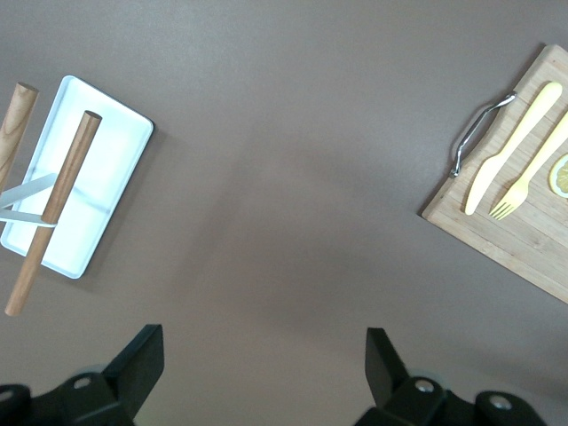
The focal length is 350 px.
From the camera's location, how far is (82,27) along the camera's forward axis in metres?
0.36

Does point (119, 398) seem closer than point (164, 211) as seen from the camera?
Yes

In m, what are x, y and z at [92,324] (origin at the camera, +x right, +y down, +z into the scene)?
(-0.276, 0.153, 0.485)

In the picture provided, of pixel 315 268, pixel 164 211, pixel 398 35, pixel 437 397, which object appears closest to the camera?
pixel 437 397

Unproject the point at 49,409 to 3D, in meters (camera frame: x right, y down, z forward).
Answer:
(-0.069, 0.056, 0.099)

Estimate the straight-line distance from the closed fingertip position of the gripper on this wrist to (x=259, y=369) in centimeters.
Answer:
39.6

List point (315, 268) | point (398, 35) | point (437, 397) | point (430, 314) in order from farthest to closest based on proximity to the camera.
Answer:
point (430, 314)
point (315, 268)
point (398, 35)
point (437, 397)

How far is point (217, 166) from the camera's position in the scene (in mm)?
419

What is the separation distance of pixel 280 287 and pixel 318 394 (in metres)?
0.20

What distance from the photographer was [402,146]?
0.42 m

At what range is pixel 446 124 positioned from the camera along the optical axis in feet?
1.35

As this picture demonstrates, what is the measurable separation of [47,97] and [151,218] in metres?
0.18

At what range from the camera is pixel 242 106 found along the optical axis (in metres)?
0.40

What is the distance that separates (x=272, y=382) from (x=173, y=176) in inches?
13.54

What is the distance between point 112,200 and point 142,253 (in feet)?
0.26

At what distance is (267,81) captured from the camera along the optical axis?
1.278 ft

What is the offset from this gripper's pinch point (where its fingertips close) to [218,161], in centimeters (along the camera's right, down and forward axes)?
(-7.2, -12.9, 25.3)

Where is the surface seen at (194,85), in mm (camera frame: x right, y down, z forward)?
(-104, -149, 388)

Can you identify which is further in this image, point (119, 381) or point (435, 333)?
point (435, 333)

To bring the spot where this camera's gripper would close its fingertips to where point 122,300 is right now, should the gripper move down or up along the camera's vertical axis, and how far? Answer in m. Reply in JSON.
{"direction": "down", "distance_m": 0.054}

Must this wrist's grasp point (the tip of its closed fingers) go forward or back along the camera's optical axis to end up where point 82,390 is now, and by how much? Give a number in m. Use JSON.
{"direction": "back", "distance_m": 0.064}

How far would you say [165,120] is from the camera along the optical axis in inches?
15.73

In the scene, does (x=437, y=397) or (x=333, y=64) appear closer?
(x=437, y=397)

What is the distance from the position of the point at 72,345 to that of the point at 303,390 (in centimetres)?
35.0

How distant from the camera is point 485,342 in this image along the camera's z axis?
1.697 ft

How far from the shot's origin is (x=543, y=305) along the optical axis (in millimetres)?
500

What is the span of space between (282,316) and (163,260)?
0.18m
